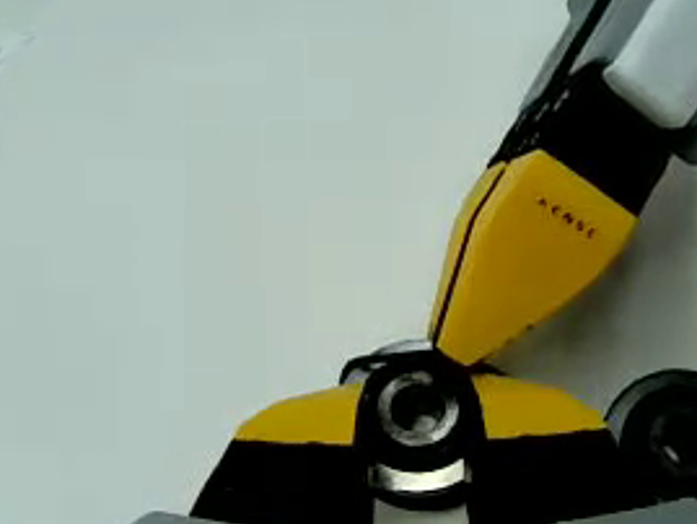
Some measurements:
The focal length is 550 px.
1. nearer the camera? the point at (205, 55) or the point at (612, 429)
point at (612, 429)
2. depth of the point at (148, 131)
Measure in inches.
9.6
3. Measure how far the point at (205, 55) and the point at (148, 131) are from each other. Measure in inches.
2.6
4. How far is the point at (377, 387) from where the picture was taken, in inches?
5.1
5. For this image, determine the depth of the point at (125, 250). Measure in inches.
7.8
